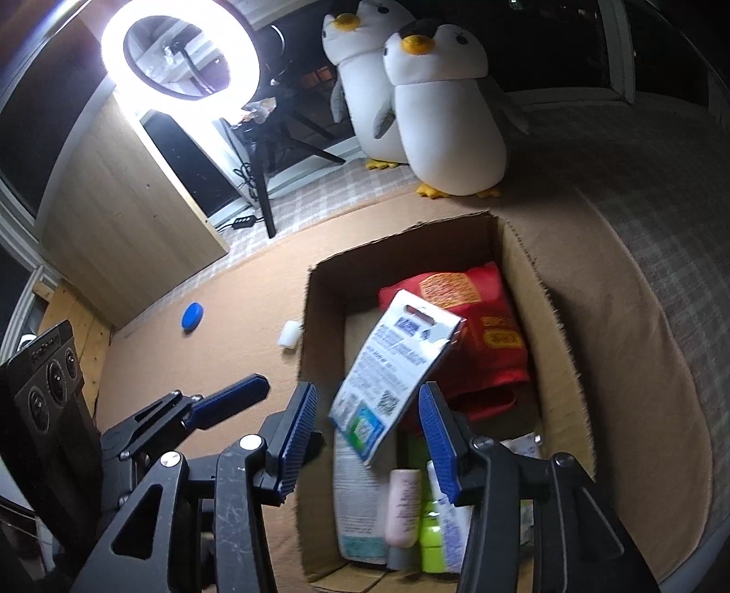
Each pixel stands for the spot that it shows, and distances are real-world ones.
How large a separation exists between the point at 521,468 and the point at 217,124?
0.59 m

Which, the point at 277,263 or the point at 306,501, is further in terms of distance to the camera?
the point at 277,263

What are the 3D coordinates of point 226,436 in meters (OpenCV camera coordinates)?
(-0.159, 0.138, 0.272)

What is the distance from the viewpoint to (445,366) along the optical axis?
165 millimetres

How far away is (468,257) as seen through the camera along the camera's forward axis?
0.752ft

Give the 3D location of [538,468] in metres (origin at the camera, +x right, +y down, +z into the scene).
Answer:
(0.052, 0.046, 0.065)

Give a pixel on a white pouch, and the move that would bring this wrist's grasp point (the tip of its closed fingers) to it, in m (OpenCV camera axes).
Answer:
(354,493), offset (-0.009, 0.082, 0.033)

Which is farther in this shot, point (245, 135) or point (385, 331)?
point (245, 135)

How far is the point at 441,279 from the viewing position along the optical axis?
19.7 centimetres

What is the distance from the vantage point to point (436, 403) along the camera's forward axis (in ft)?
0.31

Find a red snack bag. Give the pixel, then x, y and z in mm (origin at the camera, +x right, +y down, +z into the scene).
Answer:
(479, 333), at (71, 11, 167)

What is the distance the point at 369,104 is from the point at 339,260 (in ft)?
0.77

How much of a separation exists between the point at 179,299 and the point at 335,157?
0.41 metres

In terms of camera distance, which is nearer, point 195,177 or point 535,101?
point 535,101

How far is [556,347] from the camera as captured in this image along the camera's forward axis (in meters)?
0.14

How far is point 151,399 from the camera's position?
37.4 centimetres

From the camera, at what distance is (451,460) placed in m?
0.07

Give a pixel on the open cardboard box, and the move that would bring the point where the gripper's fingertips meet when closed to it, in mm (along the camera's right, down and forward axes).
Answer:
[525,292], offset (112, -53, 49)

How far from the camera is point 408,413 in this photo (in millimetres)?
166

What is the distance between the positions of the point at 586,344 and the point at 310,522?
240 mm
